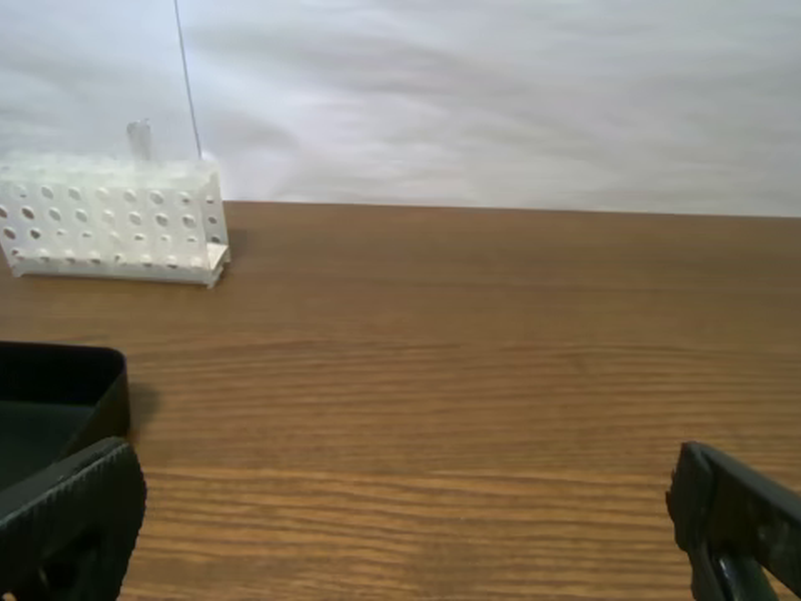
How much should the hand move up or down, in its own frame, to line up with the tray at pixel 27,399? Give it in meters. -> down: 0.140 m
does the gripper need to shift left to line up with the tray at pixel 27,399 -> yes
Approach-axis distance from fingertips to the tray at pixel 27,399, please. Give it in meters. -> 0.194 m
